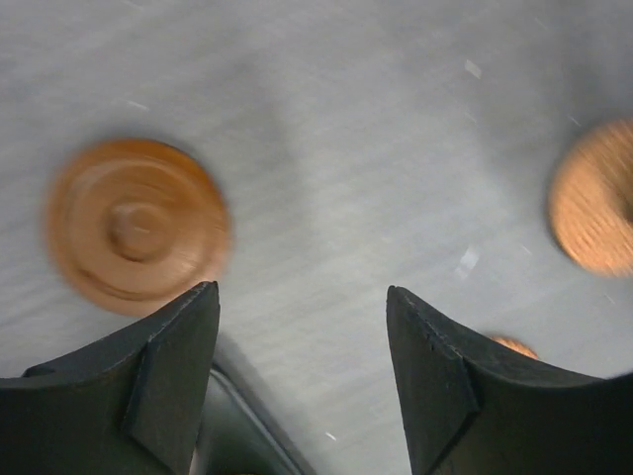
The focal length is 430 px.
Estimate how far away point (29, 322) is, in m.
0.276
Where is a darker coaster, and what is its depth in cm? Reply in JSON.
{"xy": [137, 220], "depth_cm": 26.0}
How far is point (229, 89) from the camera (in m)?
0.252
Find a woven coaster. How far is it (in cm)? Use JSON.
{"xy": [630, 150], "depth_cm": 27.5}
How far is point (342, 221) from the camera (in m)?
0.276
